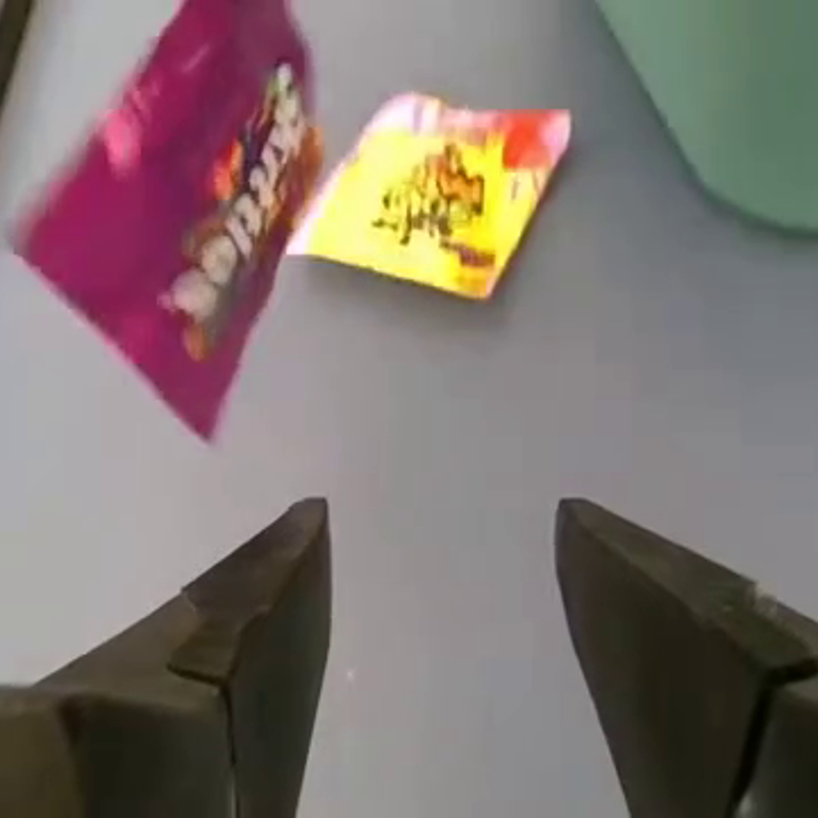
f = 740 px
**If the true camera distance of the yellow candy packet at x=435, y=192 were mistakenly recorded as the distance of the magenta-purple candy packet at x=185, y=207, would the recorded value for the magenta-purple candy packet at x=185, y=207 be too low or too high?
(A) too low
(B) too high**
(B)

**If the image were rotated 180 degrees in its own plane, which side of the magenta-purple candy packet at x=185, y=207 would the yellow candy packet at x=435, y=192 be on, left or right?
(A) right
(B) left**
(B)

**Were the yellow candy packet at x=435, y=192 swapped with the magenta-purple candy packet at x=185, y=207, would the yellow candy packet at x=435, y=192 move toward the left side of the frame?
(A) yes
(B) no**
(A)

**If both were the same real size, which would look smaller in the photo: the magenta-purple candy packet at x=185, y=207 or the yellow candy packet at x=435, y=192?
(A) the magenta-purple candy packet
(B) the yellow candy packet**
(B)

